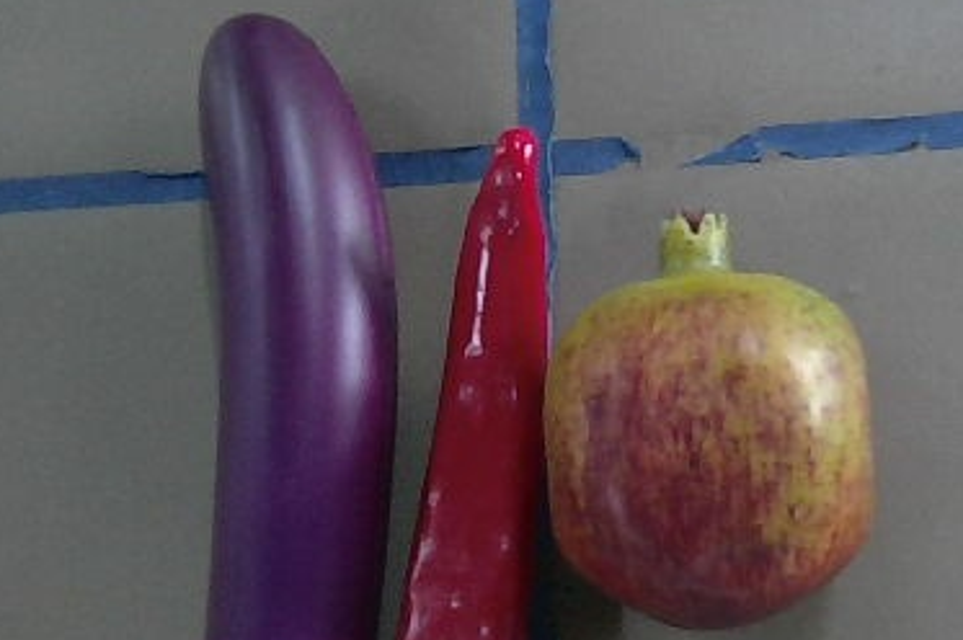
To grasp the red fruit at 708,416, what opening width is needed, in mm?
around 65 mm
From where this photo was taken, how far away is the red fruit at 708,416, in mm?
around 203 mm
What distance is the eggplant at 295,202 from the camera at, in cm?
around 24.7 cm
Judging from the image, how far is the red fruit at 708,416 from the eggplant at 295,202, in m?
around 0.103 m
